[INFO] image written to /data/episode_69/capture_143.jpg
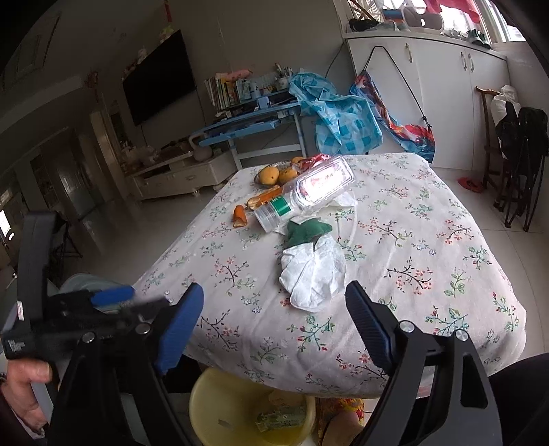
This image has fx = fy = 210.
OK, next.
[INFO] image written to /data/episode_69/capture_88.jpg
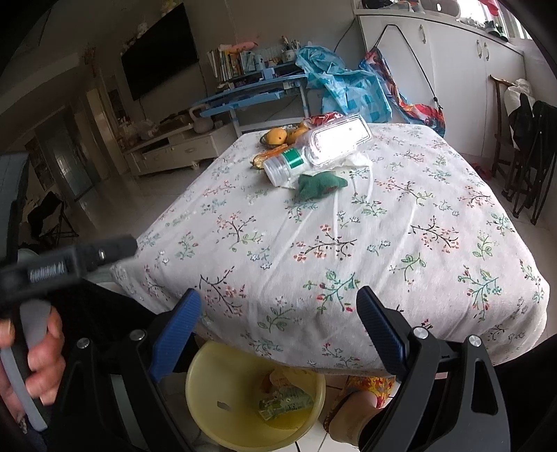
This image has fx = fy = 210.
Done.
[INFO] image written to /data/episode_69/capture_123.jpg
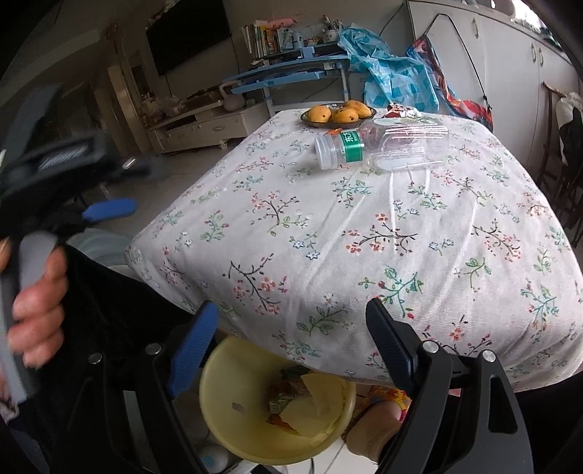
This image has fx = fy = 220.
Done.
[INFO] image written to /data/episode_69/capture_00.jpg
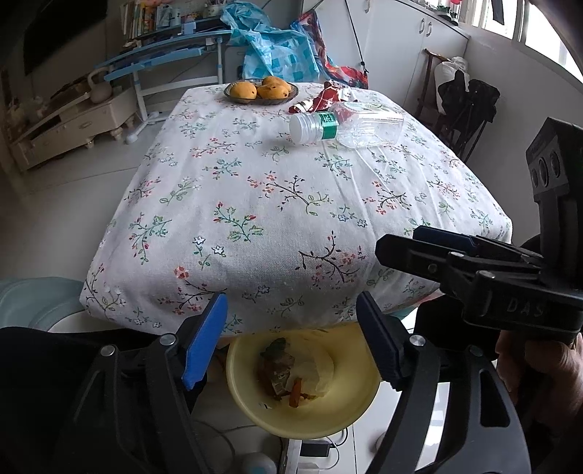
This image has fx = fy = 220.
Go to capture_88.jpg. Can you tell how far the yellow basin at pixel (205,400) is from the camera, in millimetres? Depth: 276 mm.
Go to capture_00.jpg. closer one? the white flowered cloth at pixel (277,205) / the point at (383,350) The point at (383,350) is closer.
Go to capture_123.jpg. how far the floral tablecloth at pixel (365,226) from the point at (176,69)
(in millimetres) It's about 2778 mm.
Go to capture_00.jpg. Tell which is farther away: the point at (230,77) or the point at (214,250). The point at (230,77) is the more distant one.
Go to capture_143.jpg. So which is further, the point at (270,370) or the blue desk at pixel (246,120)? The blue desk at pixel (246,120) is the more distant one.
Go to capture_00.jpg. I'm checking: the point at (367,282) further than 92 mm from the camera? Yep
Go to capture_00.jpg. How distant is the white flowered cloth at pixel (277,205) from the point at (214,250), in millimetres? Around 72 mm.
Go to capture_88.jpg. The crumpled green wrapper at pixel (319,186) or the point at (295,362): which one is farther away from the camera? Probably the crumpled green wrapper at pixel (319,186).
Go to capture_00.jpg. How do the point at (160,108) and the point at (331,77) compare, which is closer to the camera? The point at (331,77) is nearer the lens.
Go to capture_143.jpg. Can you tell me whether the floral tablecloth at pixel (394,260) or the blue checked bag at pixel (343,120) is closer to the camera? The floral tablecloth, I think.
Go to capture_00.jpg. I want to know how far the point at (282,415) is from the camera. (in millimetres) 309 mm, roughly.
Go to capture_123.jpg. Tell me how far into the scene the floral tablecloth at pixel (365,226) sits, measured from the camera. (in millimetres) Approximately 182 mm.
